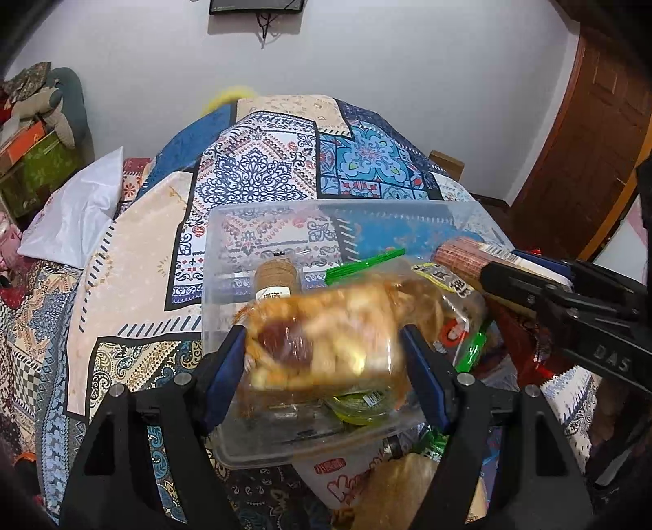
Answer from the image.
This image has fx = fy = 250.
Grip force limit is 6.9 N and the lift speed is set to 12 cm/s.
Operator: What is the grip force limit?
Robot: The grip force limit is 6.9 N.
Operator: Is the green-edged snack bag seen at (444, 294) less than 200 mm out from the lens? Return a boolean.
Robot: True
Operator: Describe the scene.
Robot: A gripper holds a clear-wrapped, golden-brown food item over a clear plastic bin with other packaged items in it. The bin sits on a colourful patchwork-patterned cover. Behind it are a pale wall, a brown door on the right and a pile of belongings on the left.
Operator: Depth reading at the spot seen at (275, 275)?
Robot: Roughly 177 mm
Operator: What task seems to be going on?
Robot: Moving packaged food into or out of a clear bin
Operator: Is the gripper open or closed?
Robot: The gripper's jaws are apart, with a packaged food item between them.
